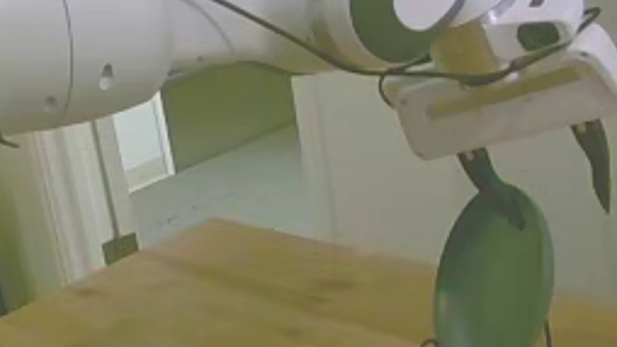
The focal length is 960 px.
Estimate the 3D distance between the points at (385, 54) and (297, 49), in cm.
8.2
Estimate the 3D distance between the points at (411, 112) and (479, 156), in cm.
7.2
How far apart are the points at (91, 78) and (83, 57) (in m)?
0.01
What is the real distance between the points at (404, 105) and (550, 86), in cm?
12.9
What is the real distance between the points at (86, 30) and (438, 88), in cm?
36.8
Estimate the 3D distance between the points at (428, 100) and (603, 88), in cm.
14.8
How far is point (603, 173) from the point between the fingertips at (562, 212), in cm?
6.6
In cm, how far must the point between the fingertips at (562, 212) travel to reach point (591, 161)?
7.1
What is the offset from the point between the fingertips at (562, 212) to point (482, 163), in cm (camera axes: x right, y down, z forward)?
-7.4, -4.4, -1.3
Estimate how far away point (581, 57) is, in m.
0.75
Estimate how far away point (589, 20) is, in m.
0.76
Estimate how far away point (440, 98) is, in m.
0.82
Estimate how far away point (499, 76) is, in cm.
77.1
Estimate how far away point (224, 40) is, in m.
0.71
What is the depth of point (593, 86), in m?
0.76
